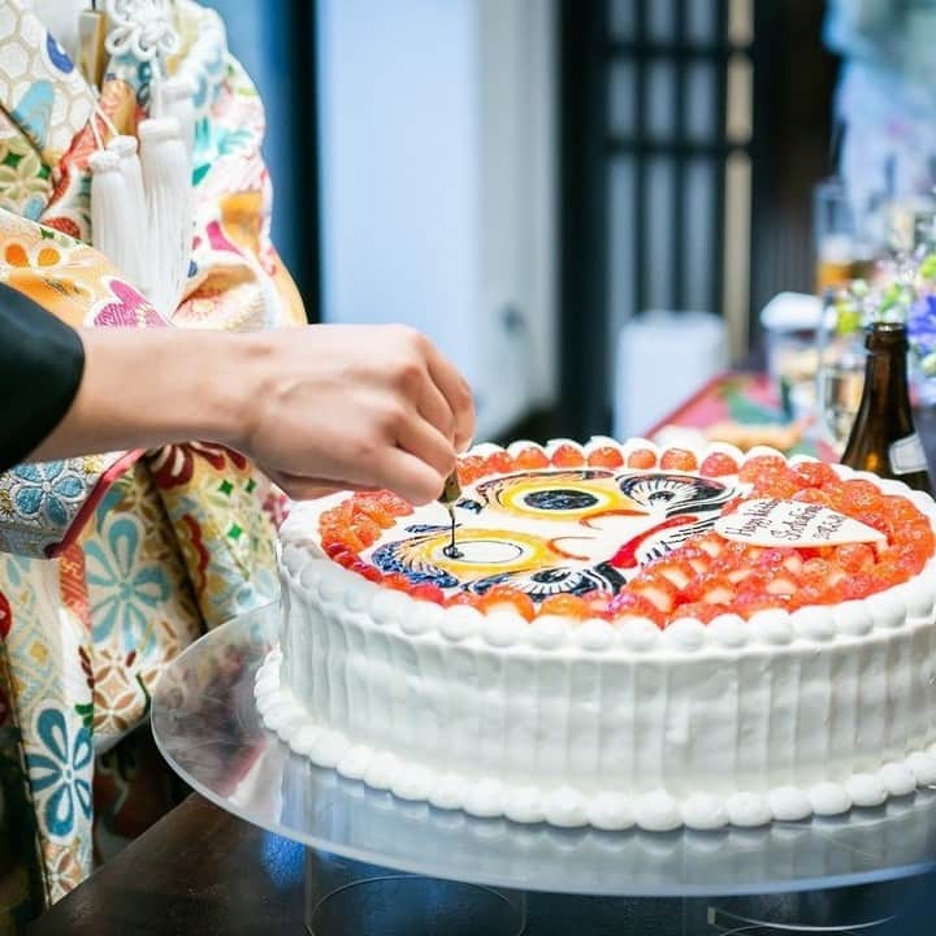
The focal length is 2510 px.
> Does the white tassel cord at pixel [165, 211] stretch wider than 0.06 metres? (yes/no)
No
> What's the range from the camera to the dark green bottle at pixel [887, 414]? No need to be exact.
Approx. 1.8 metres
